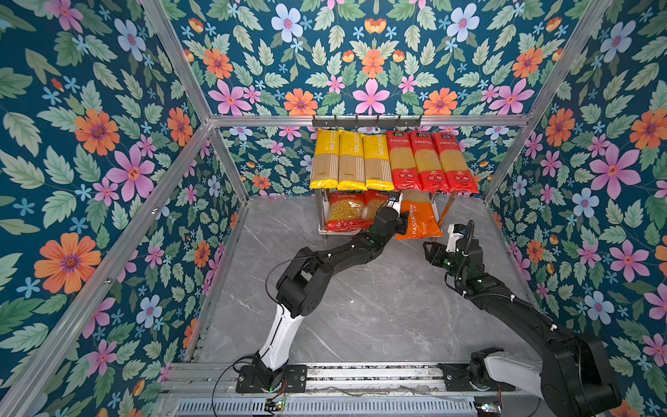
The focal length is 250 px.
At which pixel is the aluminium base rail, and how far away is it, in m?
(427, 380), 0.765 m
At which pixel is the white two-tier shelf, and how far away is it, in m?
(322, 230), 1.030 m
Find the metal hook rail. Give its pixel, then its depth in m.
(377, 123), 0.933 m
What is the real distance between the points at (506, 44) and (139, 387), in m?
1.425
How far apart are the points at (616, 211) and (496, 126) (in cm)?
48.3
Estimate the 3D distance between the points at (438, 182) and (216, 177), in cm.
87.4
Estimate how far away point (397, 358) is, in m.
0.801
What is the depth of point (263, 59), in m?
0.800
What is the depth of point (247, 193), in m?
1.264
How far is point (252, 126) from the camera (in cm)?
98.4
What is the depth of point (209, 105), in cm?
92.2
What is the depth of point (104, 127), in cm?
58.3
